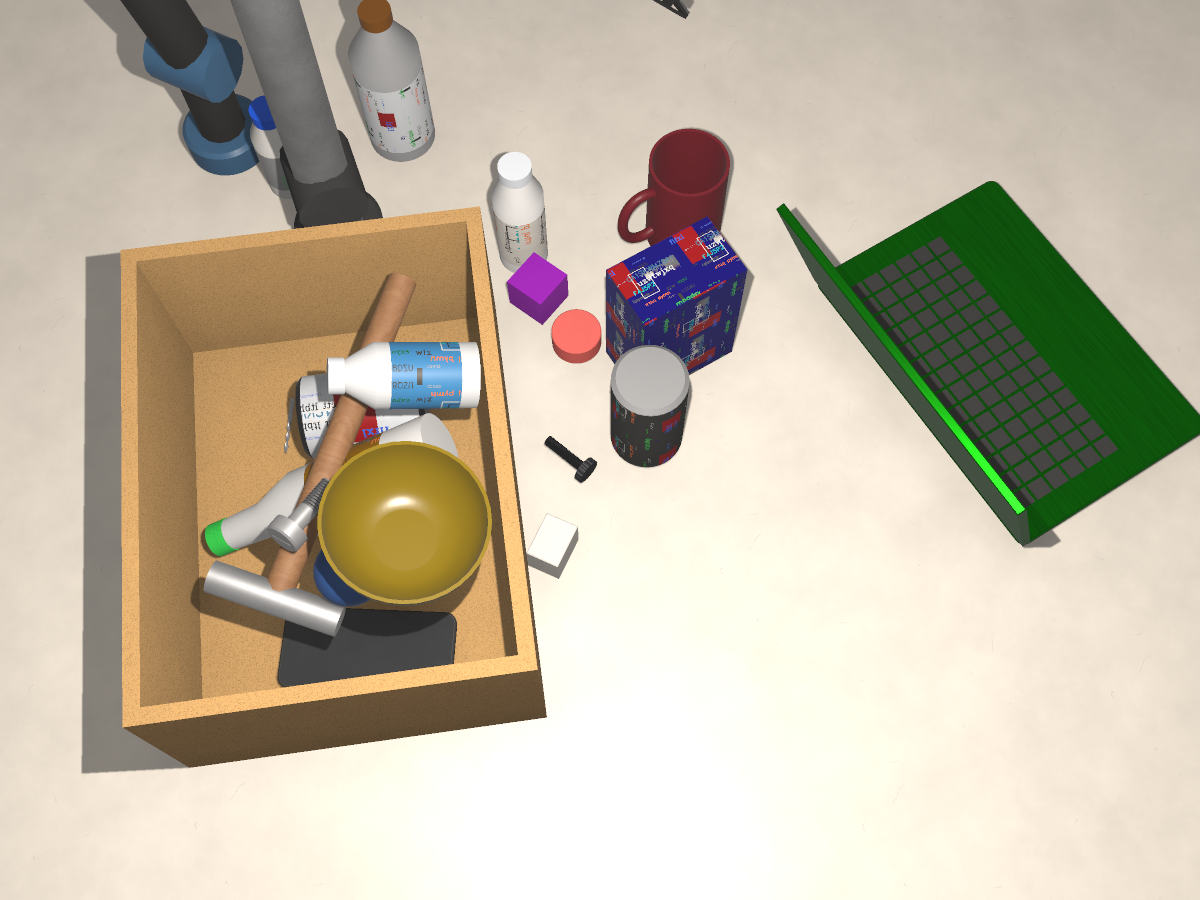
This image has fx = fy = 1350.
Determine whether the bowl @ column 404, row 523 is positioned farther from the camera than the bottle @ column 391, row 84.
No

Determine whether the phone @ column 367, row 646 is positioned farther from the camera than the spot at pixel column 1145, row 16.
No

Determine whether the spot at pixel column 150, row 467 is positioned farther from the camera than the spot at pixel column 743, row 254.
No

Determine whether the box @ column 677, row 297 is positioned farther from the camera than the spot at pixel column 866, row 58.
No

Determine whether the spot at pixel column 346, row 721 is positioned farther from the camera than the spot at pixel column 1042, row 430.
No

